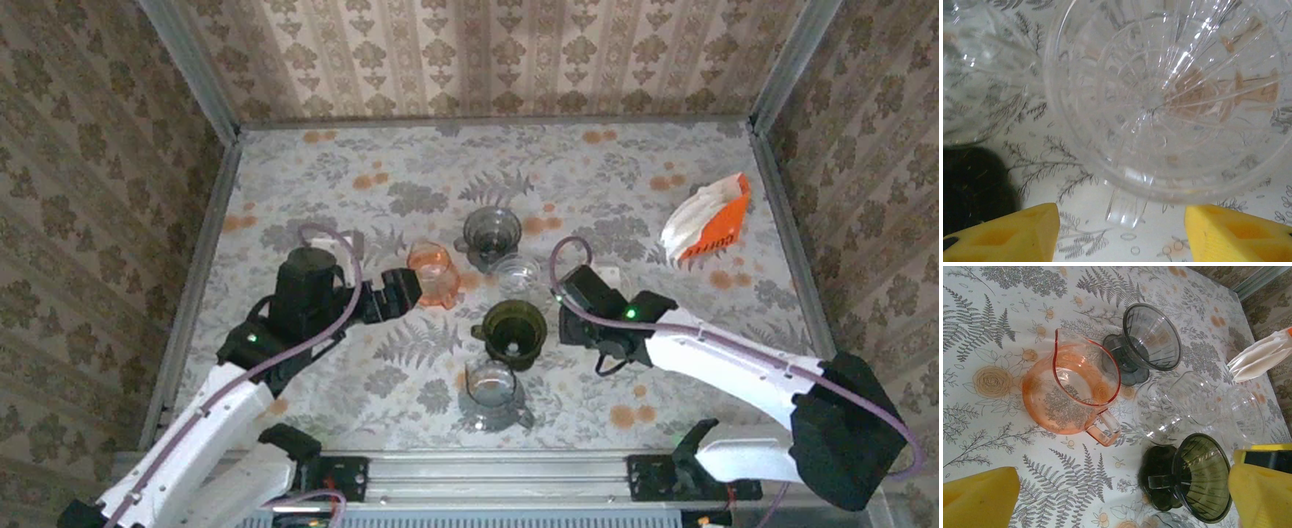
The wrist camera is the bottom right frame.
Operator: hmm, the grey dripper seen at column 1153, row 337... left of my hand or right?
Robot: My answer: right.
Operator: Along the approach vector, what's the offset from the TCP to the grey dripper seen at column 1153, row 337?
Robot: 277mm ahead.
